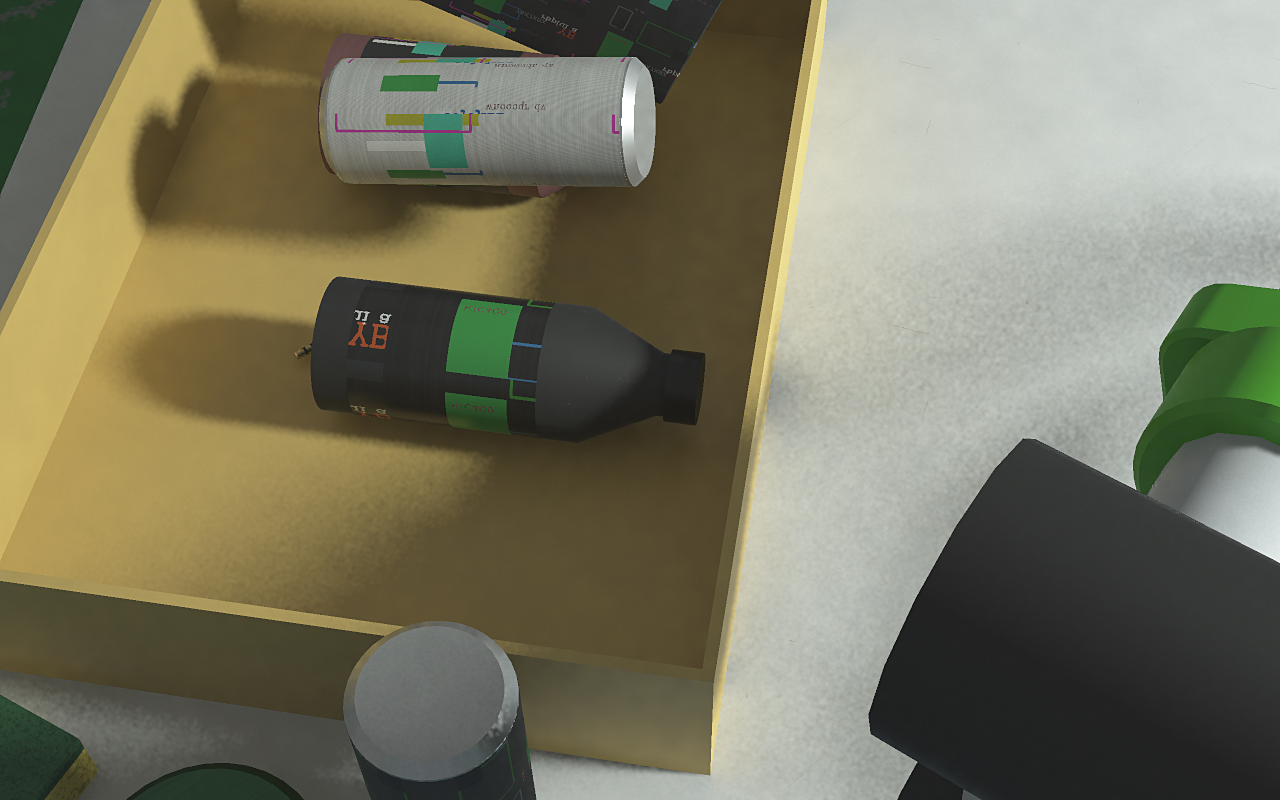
Q: How far is the can seen at x=489, y=121 from where the picture was taken?
[A] 33 centimetres
[B] 157 centimetres
[C] 72 centimetres
A: [C]
Q: Quick one: depth of the bottle seen at x=492, y=363?
[A] 16 centimetres
[B] 149 centimetres
[C] 33 centimetres
[D] 70 centimetres
A: [D]
Q: What's the length of the vector from the can seen at x=489, y=121 to the bottle seen at x=492, y=363?
[A] 21 centimetres
[B] 10 centimetres
[C] 5 centimetres
[D] 2 centimetres
A: [B]
